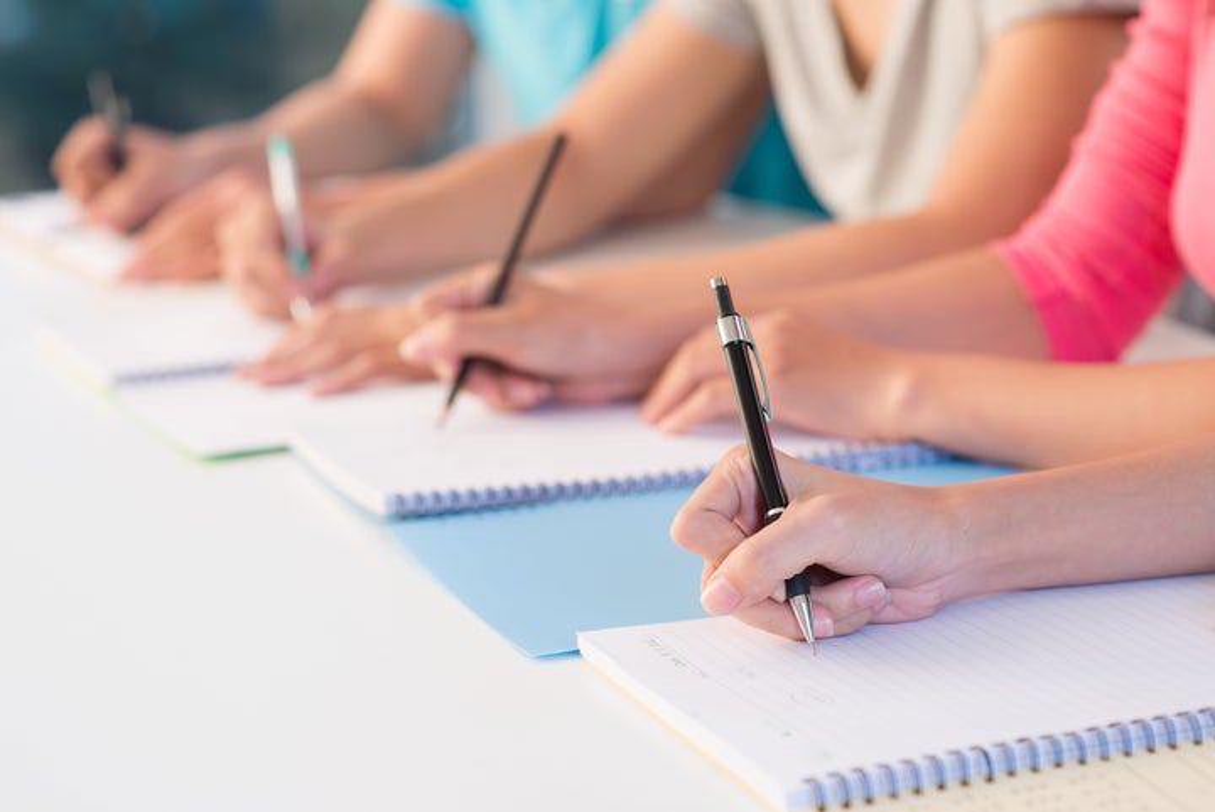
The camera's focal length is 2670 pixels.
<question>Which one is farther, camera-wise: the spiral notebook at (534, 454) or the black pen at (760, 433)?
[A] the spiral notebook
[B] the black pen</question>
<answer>A</answer>
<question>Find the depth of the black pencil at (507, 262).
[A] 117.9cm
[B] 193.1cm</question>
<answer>A</answer>
